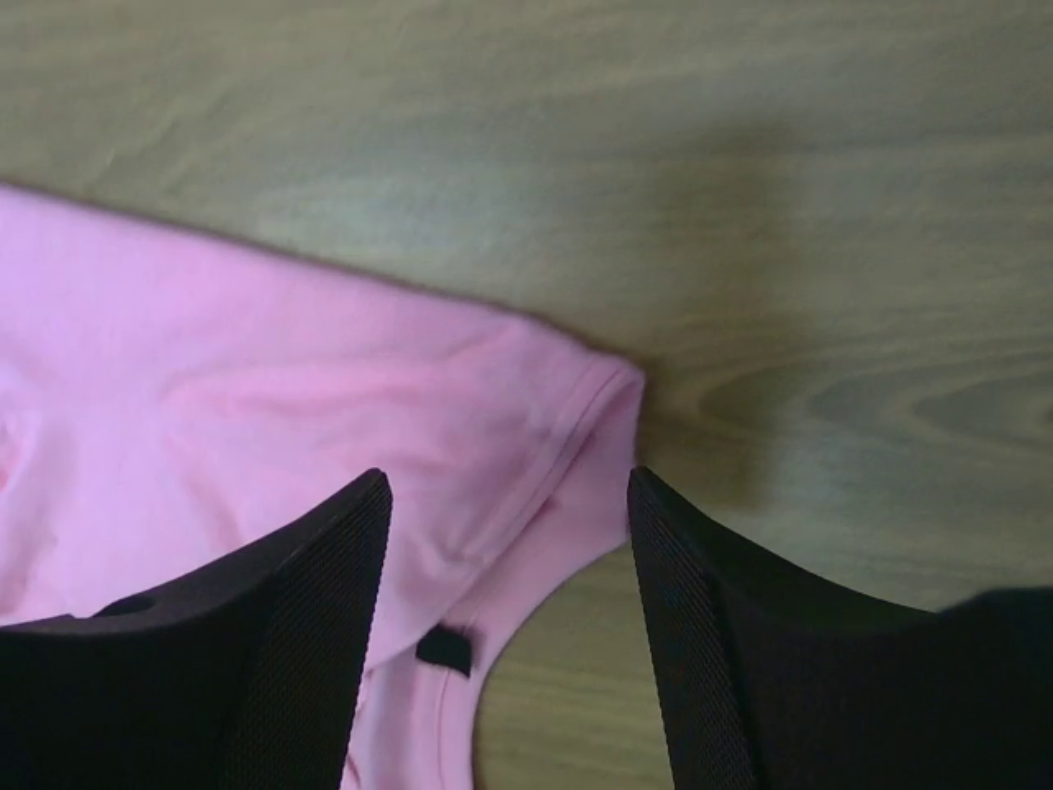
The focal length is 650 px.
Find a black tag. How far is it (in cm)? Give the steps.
Location: (445, 649)
Endpoints: (421, 639), (470, 657)
Span in pixels = √((470 - 421)² + (657 - 639)²) = 52 px
True span ≈ 1.7 cm
Depth = focal length · true span / span in pixels = 650 · 1.7 / 52 = 21.2 cm
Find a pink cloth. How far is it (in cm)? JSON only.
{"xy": [199, 385], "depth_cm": 20.5}
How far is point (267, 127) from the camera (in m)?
0.184
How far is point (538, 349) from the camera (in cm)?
17.1
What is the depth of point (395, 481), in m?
0.194
